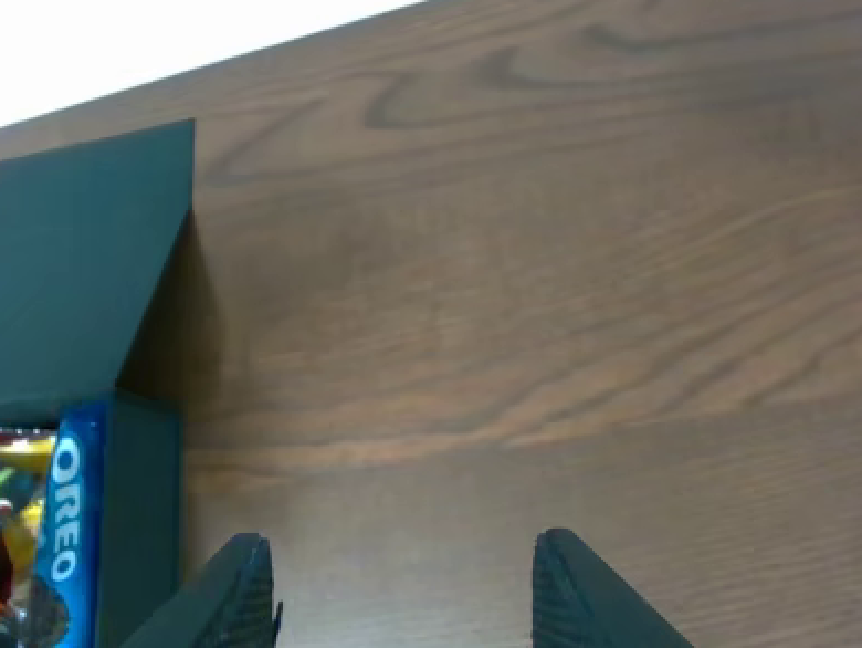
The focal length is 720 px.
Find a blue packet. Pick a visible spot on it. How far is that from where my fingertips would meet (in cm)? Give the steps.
Where the fingertips would meet: pixel (391, 584), depth ~ 9.5 cm
Blue packet: pixel (54, 626), depth ~ 39.6 cm
Forward = object depth - fingertip depth = 39.6 - 9.5 = 30.1 cm
Right of the fingertips ~ -18.8 cm
Down from the fingertips ~ 13.5 cm
Distance = sqrt(forward**2 + right**2 + down**2) = sqrt(30.1**2 + (-18.8)**2 + 13.5**2) = 38.0 cm
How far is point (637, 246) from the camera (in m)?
0.459
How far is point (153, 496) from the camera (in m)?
0.465
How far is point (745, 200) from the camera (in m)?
0.449
